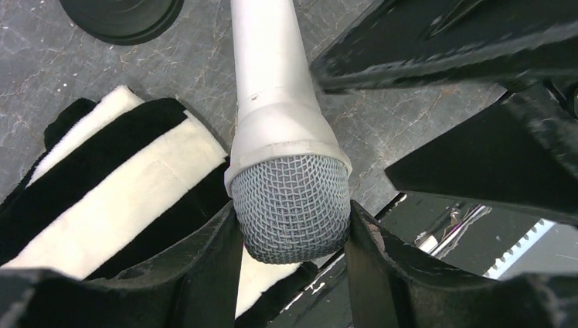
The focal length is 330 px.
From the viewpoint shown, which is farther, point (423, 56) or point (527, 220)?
point (527, 220)

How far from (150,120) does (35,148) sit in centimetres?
12.3

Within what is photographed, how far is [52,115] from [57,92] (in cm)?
2.2

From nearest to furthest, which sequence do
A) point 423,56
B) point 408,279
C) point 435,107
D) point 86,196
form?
point 408,279 → point 423,56 → point 86,196 → point 435,107

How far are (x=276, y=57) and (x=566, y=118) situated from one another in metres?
0.335

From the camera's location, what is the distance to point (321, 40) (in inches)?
12.41

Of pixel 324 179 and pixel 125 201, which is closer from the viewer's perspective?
pixel 324 179

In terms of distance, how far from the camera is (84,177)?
0.902ft

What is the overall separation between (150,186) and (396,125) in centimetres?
23.1

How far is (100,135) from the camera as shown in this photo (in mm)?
275

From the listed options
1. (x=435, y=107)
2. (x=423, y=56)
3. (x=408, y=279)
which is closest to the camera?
(x=408, y=279)

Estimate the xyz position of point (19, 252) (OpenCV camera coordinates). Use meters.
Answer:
(-0.226, 0.074, 0.284)

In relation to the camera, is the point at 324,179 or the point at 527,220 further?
the point at 527,220

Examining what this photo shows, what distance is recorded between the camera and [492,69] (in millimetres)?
76

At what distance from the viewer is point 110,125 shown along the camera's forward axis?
0.277 metres

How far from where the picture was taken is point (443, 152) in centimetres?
16.5

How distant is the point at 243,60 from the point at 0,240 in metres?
0.276

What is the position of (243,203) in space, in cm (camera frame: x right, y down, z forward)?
(-1.6, 1.4, 11.6)

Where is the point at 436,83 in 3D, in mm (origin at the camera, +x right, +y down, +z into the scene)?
(38, -21, 86)

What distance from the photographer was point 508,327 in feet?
0.121

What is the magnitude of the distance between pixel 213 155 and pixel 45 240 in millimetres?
156

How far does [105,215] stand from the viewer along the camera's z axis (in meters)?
0.283

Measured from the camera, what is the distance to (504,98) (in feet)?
1.059
